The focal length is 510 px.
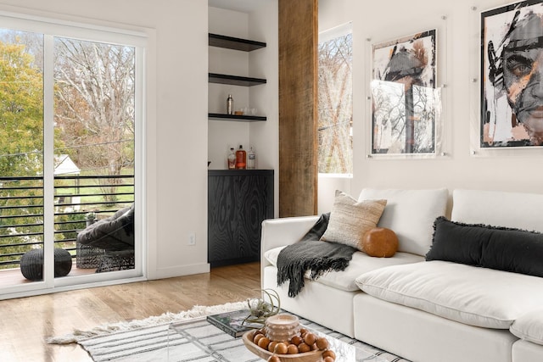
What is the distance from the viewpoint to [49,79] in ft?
13.1

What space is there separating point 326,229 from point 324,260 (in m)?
0.63

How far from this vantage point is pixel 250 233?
206 inches

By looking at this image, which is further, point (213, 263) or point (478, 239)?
point (213, 263)

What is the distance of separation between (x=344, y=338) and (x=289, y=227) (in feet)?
3.25

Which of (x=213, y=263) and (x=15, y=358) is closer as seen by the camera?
(x=15, y=358)

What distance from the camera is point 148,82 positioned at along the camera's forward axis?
4.45m

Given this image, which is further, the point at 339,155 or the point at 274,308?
the point at 339,155

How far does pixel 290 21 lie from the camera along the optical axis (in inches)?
198

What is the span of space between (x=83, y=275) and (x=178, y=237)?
873mm

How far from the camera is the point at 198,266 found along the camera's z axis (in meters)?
4.78

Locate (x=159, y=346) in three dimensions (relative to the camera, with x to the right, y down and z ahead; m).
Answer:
(-0.63, 0.93, 2.87)

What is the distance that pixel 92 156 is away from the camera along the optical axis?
4.20 metres

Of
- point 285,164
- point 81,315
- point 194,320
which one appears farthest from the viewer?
point 285,164

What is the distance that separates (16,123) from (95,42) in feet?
3.05

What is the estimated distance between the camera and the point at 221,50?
18.1 feet

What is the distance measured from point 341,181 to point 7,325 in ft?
9.48

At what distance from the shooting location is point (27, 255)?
395 cm

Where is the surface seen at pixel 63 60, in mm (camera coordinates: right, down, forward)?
(-1664, -962, 4082)

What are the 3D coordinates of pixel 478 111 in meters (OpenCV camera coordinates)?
(1.37, -0.46, 3.38)

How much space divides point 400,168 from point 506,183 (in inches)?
35.1

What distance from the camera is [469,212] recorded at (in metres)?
3.06

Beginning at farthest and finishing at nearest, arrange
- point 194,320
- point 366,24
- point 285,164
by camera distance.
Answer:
point 285,164
point 366,24
point 194,320
